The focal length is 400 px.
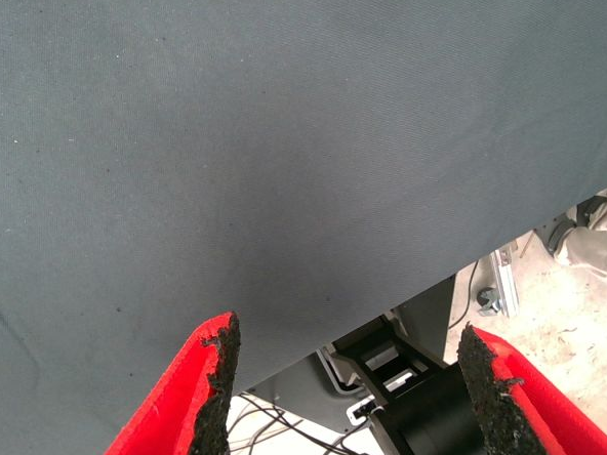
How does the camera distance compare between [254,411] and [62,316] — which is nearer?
[62,316]

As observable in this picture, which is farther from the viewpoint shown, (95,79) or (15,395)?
(15,395)

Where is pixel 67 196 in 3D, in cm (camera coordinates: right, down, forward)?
(-10.8, -1.4, 18.4)

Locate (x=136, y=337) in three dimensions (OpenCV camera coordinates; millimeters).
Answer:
(-86, 57, 207)

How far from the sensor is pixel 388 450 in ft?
1.519

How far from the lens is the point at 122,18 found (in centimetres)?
17.4

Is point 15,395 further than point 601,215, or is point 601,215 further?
point 601,215

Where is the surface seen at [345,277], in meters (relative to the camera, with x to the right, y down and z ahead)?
(0.024, 0.029, 0.229)

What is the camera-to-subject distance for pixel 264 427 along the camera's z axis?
1220 millimetres

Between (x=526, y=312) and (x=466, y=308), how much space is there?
26.4cm

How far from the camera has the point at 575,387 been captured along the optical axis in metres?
1.560

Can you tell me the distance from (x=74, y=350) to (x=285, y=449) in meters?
1.272

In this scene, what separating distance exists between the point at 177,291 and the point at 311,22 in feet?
0.490

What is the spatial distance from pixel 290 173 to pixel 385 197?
0.056 metres

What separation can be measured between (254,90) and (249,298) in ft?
0.353

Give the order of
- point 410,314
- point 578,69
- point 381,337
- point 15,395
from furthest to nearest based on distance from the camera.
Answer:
point 410,314, point 381,337, point 578,69, point 15,395

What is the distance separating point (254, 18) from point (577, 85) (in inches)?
7.77

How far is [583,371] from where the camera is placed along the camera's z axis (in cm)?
155.0

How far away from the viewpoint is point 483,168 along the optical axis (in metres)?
0.236

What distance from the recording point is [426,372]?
57.8 cm

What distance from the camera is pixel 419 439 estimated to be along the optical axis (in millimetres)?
452

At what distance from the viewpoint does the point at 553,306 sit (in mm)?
1428

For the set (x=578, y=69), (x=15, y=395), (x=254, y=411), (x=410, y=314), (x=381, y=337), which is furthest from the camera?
(x=254, y=411)
